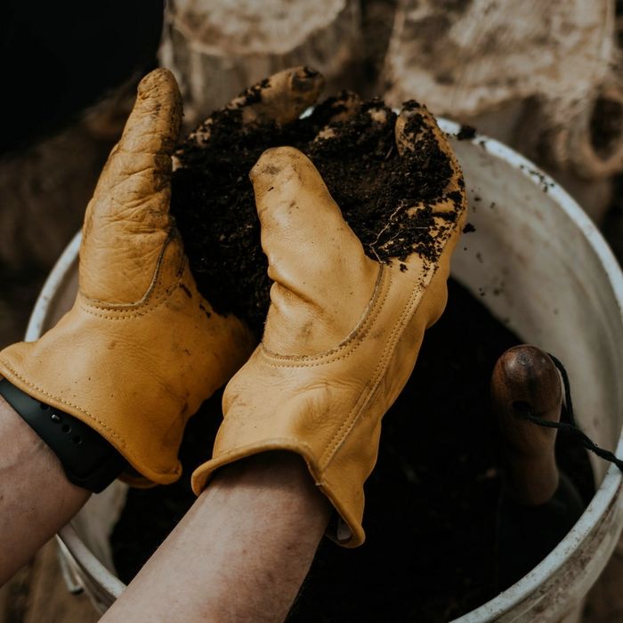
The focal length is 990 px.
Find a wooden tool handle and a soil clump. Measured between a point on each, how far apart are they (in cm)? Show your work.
Wooden tool handle: pixel (521, 435), depth ≈ 50.3 cm
Soil clump: pixel (344, 175), depth ≈ 52.3 cm
Gap across the image ≈ 16.1 cm
Depth gap = 52.3 − 50.3 = 2.0 cm
Straight-line distance = √(gap across the image² + depth gap²) = √(16.1² + 2.0²) = 16.2 cm
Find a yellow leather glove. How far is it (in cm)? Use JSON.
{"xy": [331, 328], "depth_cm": 45.2}
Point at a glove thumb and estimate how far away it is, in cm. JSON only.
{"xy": [133, 199], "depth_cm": 48.2}
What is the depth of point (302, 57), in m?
0.69
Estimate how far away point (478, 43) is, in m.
0.66
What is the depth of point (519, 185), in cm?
58.6
